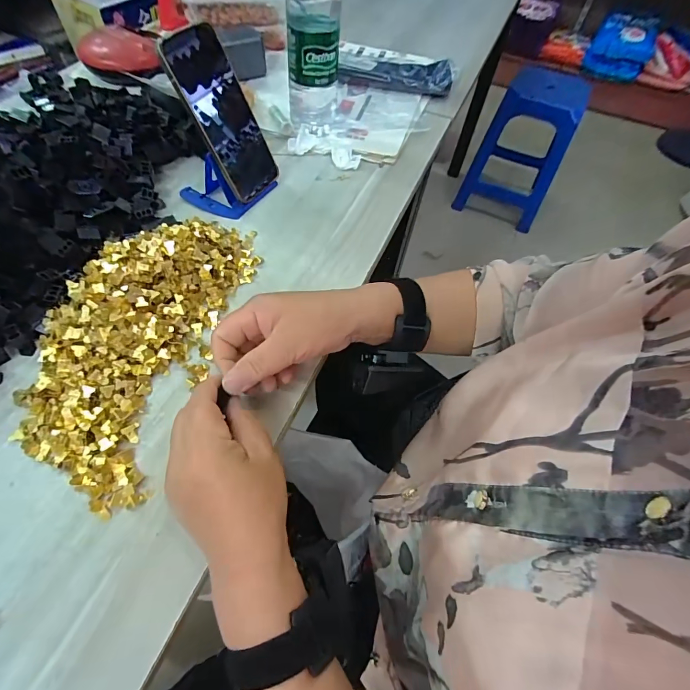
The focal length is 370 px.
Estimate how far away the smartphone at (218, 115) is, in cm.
41.1
